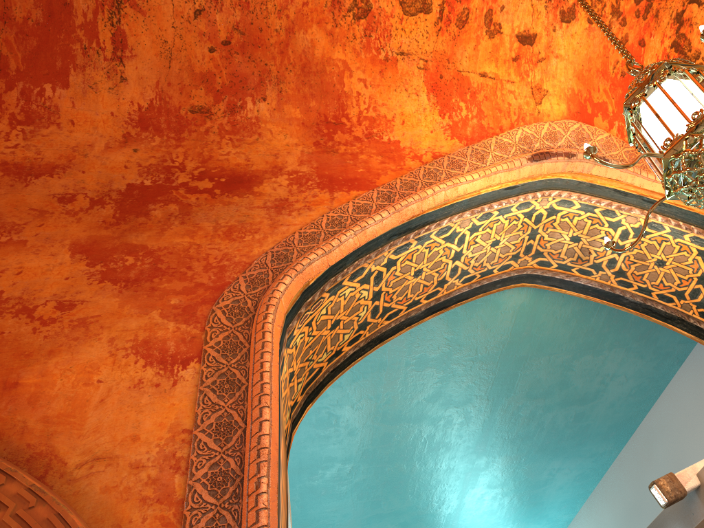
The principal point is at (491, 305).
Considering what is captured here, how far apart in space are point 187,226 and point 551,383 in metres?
4.12

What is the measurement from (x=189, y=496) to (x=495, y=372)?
3927 mm

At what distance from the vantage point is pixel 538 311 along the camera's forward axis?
5273mm

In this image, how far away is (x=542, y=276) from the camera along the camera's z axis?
189 inches

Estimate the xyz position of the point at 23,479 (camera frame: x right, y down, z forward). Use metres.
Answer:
(-1.56, 0.58, 1.96)

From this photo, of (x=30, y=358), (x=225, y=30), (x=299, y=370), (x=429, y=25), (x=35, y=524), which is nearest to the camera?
(x=35, y=524)

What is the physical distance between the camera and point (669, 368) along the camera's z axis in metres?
6.61

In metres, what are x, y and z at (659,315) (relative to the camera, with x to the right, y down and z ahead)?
(1.38, 0.08, 4.83)

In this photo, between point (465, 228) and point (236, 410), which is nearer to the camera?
point (236, 410)

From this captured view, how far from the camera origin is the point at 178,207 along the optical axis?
305 cm

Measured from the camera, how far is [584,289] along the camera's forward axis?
4.86 m

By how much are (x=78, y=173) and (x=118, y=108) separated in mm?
491

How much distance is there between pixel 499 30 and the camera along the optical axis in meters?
4.01

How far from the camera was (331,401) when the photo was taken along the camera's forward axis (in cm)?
552

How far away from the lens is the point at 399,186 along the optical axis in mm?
3533

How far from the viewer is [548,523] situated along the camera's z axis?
933 centimetres

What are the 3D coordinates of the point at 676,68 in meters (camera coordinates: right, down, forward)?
(0.84, -1.12, 2.75)

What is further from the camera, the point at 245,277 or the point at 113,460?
the point at 245,277

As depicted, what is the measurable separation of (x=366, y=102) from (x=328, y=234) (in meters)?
1.13

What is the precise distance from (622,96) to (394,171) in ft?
6.07

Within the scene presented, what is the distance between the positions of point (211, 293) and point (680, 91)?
2.32 m

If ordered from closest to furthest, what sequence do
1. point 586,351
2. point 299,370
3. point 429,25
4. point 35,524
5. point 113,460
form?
point 35,524, point 113,460, point 299,370, point 429,25, point 586,351

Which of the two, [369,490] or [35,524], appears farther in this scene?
[369,490]
